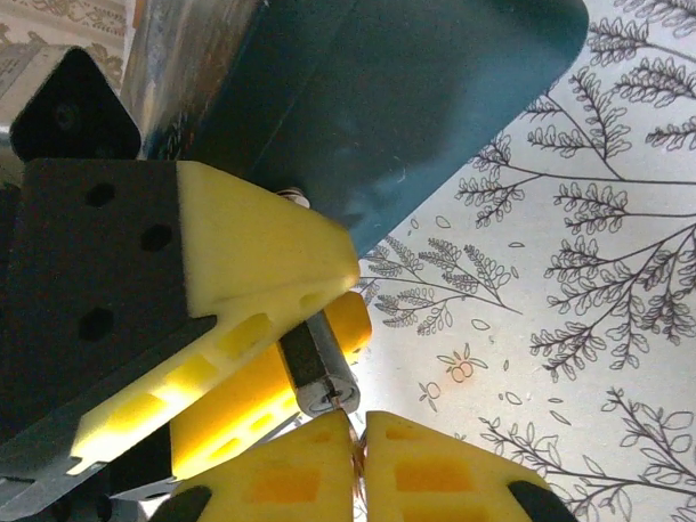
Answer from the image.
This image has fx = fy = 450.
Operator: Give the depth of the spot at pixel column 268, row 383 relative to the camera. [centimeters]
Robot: 10.7 cm
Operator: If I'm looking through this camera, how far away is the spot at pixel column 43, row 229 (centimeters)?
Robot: 8.0 cm
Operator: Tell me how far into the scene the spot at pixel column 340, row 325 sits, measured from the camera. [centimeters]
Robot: 11.2 cm
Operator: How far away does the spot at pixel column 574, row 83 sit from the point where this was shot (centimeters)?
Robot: 11.9 cm
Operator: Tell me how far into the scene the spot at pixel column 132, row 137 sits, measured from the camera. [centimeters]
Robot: 15.9 cm
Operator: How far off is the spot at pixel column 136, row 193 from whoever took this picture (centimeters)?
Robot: 8.4 cm
